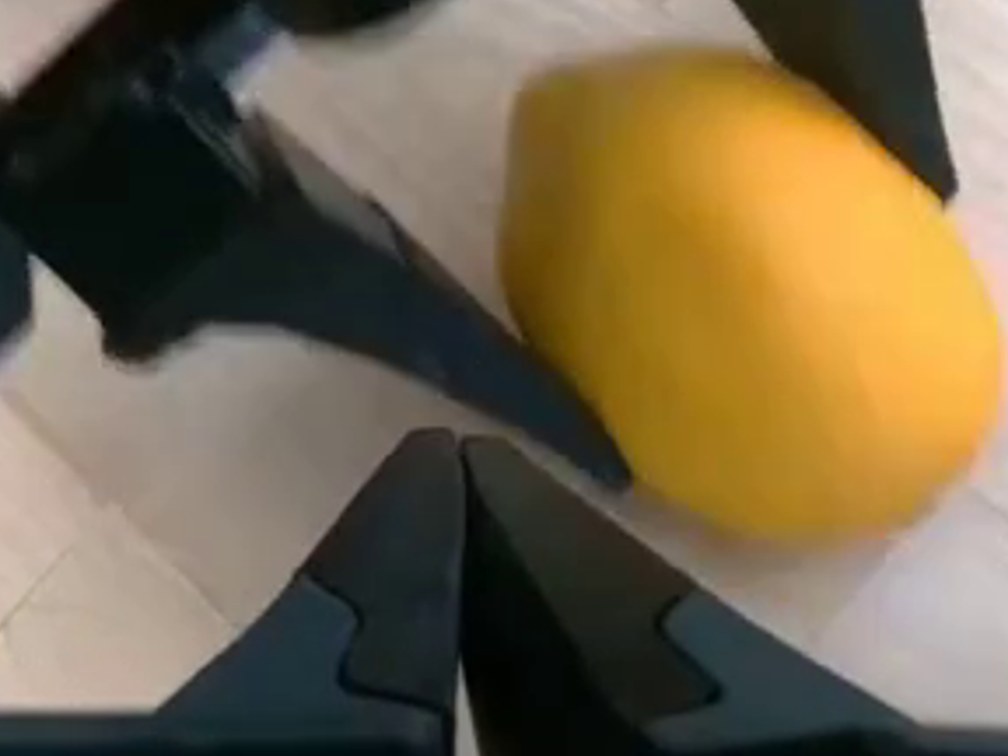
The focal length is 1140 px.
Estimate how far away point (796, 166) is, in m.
0.139
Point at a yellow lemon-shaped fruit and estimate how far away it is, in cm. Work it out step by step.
Position in the image: (740, 271)
Endpoints: (532, 84), (937, 489)
Span in pixels = sqrt((937 - 532)**2 + (489 - 84)**2) = 573 px
Physical span ~ 7.6 cm
Distance from the camera = focal length * physical span / span in pixels = 1140 * 7.6 / 573 = 15.1 cm
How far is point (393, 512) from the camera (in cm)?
8.4
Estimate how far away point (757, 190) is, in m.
0.138
